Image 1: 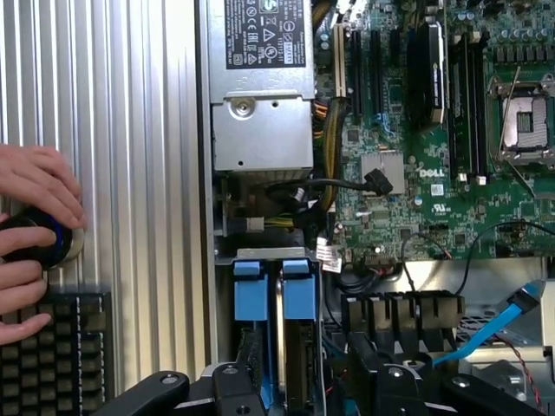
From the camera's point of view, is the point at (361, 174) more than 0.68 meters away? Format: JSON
{"estimate": false}
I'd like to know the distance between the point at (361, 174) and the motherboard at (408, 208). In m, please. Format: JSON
{"estimate_m": 0.064}
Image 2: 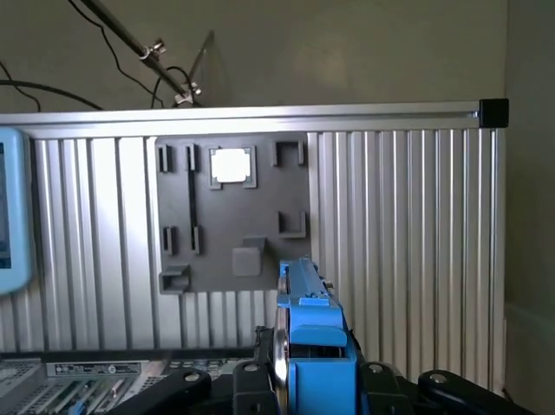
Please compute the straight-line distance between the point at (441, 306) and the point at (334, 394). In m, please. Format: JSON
{"estimate_m": 0.456}
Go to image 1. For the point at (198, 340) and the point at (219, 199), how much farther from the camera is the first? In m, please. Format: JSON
{"estimate_m": 0.146}
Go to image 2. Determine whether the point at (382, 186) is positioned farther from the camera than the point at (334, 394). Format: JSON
{"estimate": true}
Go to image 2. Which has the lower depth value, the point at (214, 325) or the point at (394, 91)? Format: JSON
{"estimate": "point at (214, 325)"}
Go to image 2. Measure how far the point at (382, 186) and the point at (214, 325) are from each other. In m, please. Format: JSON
{"estimate_m": 0.308}
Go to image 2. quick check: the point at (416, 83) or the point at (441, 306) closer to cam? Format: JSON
{"estimate": "point at (441, 306)"}
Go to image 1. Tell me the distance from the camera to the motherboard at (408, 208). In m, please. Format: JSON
{"estimate_m": 0.364}
